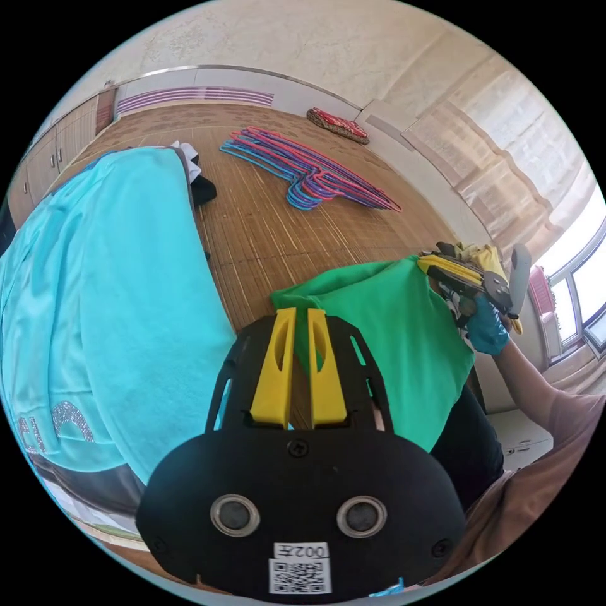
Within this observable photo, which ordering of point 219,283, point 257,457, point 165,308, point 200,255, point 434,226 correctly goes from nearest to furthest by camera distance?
point 257,457
point 165,308
point 200,255
point 219,283
point 434,226

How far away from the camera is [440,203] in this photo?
3.445 ft

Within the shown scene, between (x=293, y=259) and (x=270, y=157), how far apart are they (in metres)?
0.295

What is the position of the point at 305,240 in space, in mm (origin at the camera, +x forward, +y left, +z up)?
(282, 2, 111)

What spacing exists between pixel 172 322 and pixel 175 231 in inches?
3.86

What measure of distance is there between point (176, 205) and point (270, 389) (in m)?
0.219

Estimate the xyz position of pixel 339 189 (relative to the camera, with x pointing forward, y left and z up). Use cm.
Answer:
(36.9, -7.8, 28.3)

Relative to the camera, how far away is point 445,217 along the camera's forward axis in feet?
3.482

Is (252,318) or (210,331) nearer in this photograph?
(210,331)

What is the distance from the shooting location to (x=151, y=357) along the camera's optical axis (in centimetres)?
10.7

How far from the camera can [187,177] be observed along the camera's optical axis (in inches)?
7.06

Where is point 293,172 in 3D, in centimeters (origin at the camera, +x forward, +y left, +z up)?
(33.2, 2.9, 30.3)

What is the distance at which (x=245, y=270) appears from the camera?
8.42 inches

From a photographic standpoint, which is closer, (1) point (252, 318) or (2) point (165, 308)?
(2) point (165, 308)

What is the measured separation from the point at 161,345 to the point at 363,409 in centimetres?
15.2

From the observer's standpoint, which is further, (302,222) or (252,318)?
(302,222)

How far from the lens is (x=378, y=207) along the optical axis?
1.459 ft

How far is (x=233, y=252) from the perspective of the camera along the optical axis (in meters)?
0.218

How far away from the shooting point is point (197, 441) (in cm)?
4.4

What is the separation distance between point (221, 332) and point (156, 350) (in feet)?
0.196

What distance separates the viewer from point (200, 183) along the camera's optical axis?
22.0 centimetres

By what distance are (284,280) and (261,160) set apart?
35.4cm

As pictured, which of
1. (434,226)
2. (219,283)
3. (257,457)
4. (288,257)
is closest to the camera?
(257,457)
